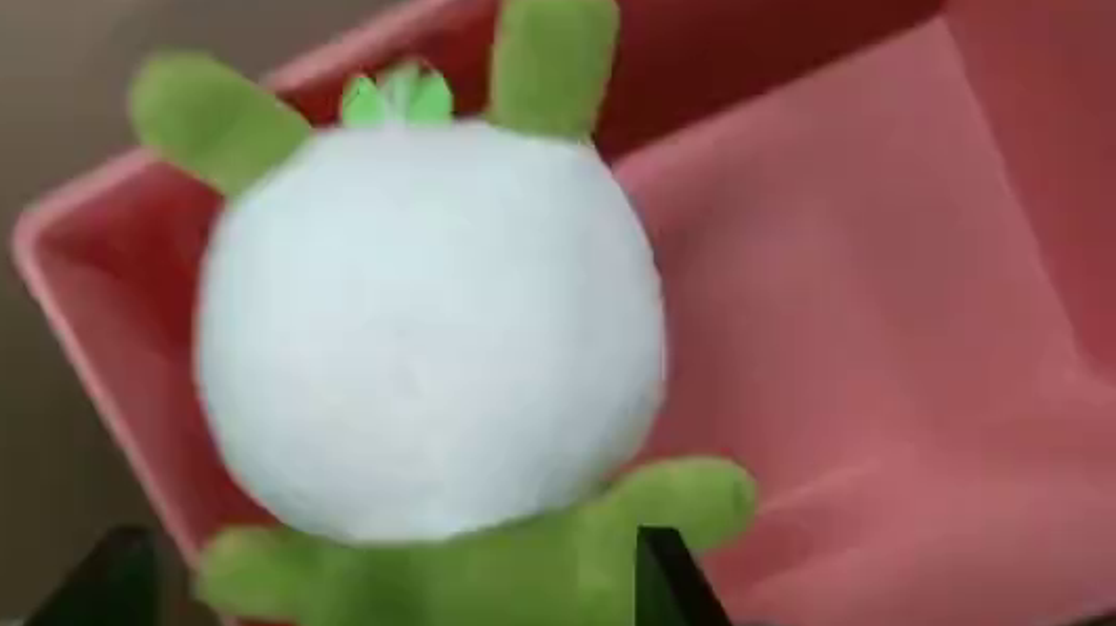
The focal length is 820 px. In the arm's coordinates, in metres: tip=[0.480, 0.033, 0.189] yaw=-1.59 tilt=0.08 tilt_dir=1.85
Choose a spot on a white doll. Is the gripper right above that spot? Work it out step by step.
White doll: pixel (431, 341)
Where the gripper would land: (424, 454)
Error right in the image ≈ 0.002 m
Error up in the image ≈ 0.026 m
Image right, in the arm's axes = (cos(yaw), sin(yaw)) = (cos(-1.59), sin(-1.59)) = (-0.019, -1.000)
Image up, in the arm's axes = (-sin(yaw), cos(yaw)) = (1.000, -0.019)
Move = error right × image right + error up × image up = 0.002 × (-0.019, -1.000) + 0.026 × (1.000, -0.019) = (0.026, -0.002) m
Target = tip + move = (0.480, 0.033) + (0.026, -0.002) = (0.506, 0.031) m
Length of the move = √(0.026² + (-0.002)²) = 0.026 m
Lined up (within 0.02 m)? 0.026 ≥ 0.02, so no
